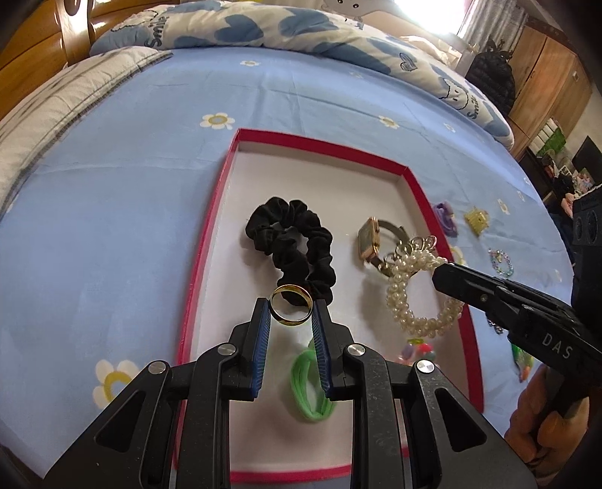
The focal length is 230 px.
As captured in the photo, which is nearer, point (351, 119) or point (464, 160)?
point (351, 119)

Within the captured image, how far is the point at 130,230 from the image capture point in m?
0.158

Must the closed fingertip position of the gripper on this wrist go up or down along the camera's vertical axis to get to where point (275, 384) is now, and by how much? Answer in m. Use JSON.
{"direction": "down", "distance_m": 0.048}

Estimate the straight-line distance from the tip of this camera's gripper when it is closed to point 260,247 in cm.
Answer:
5.2

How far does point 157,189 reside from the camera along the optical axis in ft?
0.610

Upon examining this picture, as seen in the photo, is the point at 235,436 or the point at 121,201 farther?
the point at 121,201

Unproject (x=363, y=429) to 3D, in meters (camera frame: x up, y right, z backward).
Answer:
(-0.047, 0.019, -0.045)

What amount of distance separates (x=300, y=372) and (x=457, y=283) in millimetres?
111

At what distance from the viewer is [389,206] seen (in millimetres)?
241

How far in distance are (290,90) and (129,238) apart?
0.373m

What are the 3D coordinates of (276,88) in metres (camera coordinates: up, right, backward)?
(0.289, -0.025, -0.352)

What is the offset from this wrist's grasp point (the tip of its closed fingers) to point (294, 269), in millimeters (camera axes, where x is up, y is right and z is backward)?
(21, 3, -16)

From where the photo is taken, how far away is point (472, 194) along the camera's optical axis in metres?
0.326

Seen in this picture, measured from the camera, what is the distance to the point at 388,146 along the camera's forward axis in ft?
1.058

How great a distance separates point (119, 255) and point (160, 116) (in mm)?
227

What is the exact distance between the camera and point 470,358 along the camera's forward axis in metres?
0.133

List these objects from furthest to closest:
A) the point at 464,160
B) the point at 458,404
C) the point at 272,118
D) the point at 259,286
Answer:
the point at 464,160
the point at 272,118
the point at 259,286
the point at 458,404

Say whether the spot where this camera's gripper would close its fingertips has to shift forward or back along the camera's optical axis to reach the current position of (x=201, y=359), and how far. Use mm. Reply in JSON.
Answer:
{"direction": "back", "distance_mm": 60}

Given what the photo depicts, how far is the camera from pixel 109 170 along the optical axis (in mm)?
185

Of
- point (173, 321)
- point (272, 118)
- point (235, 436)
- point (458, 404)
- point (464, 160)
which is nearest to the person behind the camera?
point (458, 404)

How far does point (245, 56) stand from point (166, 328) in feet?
2.117

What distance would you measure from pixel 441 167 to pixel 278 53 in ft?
1.881

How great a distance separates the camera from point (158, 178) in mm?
193

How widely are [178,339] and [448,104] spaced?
1095 millimetres

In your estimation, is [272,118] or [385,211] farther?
[272,118]

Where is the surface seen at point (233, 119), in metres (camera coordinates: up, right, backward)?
(0.170, -0.076, -0.270)

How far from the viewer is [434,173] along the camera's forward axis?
316mm
